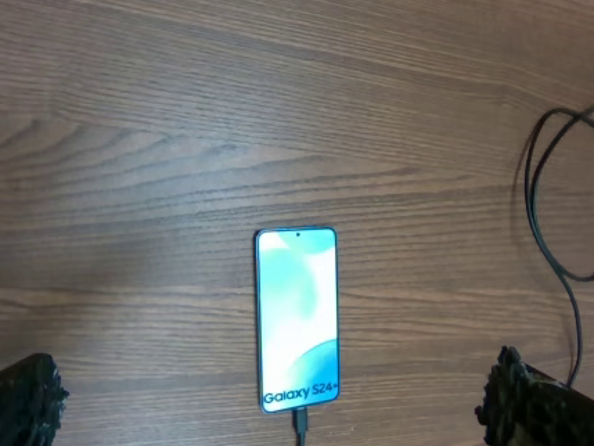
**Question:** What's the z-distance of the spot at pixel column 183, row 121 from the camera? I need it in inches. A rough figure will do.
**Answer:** 14

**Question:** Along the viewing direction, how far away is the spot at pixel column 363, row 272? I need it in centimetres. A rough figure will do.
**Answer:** 43

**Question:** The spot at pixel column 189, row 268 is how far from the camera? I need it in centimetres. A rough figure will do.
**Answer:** 36

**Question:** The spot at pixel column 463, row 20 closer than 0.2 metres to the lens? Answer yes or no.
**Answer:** No.

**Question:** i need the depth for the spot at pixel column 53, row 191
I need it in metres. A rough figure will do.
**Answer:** 0.32

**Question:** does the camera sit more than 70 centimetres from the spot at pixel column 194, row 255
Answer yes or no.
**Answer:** No.

